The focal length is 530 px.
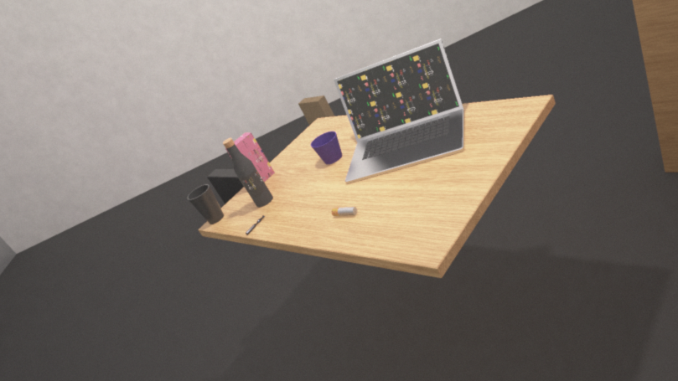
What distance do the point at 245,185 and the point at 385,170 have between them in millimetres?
433

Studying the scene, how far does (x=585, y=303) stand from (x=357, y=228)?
87.6 centimetres

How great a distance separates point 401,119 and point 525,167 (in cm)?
104.6

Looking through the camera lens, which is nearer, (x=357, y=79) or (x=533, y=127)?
(x=533, y=127)

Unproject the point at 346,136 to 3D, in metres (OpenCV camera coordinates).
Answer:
(0.025, -0.185, 1.803)

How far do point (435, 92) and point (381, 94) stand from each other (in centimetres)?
16.1

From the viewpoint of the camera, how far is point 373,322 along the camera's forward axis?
2.047m

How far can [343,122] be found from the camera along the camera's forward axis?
75.39 inches

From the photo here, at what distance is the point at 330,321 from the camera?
7.073 ft

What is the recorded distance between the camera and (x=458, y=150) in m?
1.386

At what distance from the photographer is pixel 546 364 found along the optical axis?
62.77 inches

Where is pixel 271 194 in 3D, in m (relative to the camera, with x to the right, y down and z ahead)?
(-0.212, 0.013, 1.652)

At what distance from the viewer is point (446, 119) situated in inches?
61.13

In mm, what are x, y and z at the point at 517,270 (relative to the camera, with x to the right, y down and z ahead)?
(646, 288, 1949)

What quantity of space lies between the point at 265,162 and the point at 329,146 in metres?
0.268

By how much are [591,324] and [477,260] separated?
1.695ft

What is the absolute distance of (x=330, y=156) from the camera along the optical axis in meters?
1.655

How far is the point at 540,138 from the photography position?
2.574m

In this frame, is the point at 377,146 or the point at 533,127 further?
the point at 377,146

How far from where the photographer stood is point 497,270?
6.536 ft
